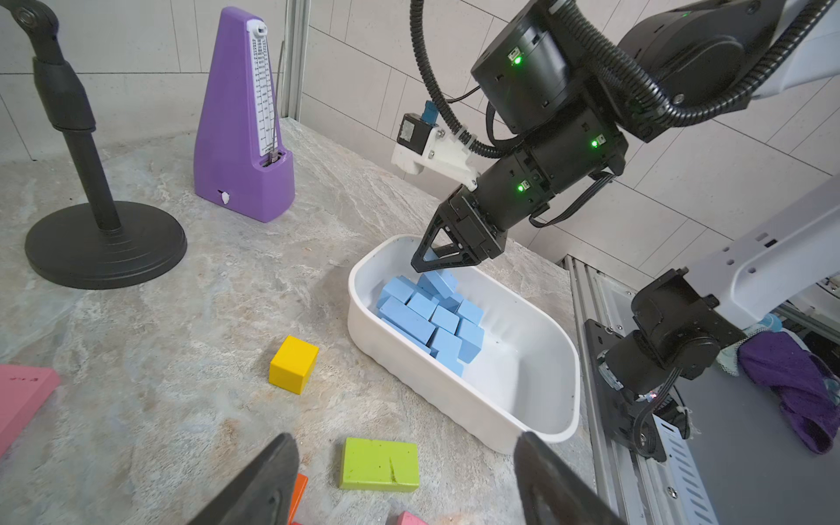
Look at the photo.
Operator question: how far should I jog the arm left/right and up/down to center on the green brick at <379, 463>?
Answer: 0.021 meters left, 0.131 meters down
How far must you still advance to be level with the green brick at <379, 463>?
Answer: 0.075 meters
